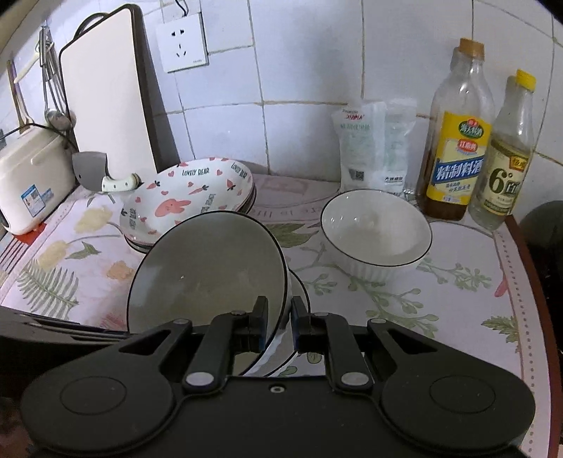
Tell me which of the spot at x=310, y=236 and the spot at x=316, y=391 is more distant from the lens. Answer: the spot at x=310, y=236
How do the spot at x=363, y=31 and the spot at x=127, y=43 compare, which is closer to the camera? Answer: the spot at x=363, y=31
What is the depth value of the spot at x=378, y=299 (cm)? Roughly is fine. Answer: 26 cm
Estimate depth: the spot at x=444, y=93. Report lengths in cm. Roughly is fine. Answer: 25 cm
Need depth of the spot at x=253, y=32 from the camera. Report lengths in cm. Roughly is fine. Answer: 28 cm
